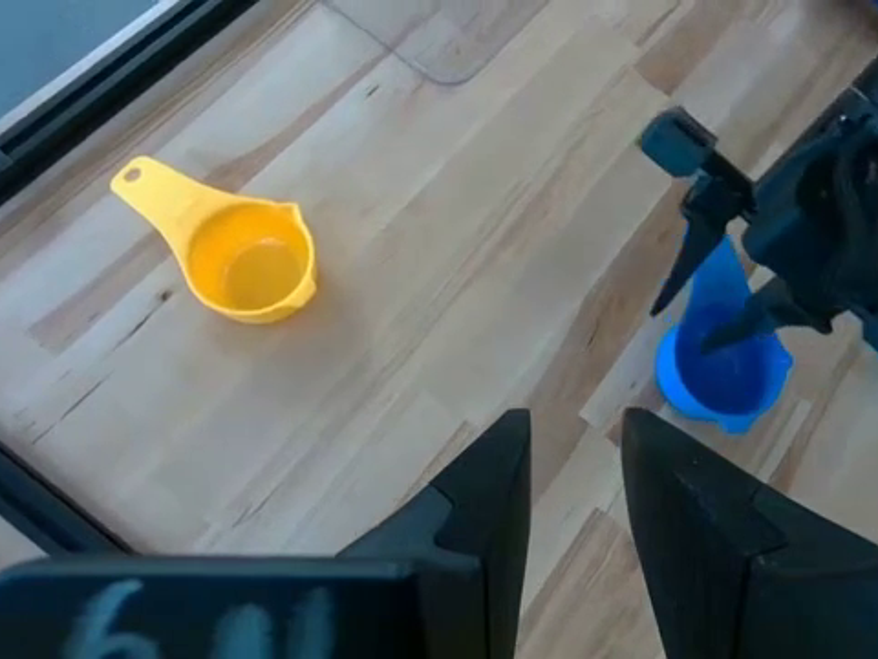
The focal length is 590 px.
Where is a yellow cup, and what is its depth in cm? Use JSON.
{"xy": [238, 238], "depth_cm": 36.7}
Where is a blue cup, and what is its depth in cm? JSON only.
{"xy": [721, 387], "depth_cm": 38.1}
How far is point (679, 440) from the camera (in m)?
0.09
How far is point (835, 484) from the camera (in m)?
0.41
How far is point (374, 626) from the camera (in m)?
0.04
